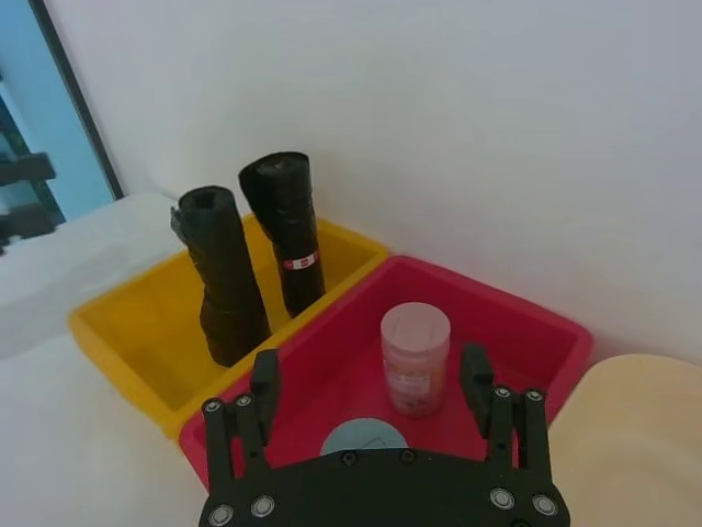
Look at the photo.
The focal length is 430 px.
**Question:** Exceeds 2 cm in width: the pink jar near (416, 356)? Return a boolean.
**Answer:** True

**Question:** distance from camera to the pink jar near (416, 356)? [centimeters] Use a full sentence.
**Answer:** The pink jar near (416, 356) has a depth from the camera of 29.6 cm.

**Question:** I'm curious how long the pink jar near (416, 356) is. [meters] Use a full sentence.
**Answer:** Tip to tip, the pink jar near (416, 356) measures about 0.088 m.

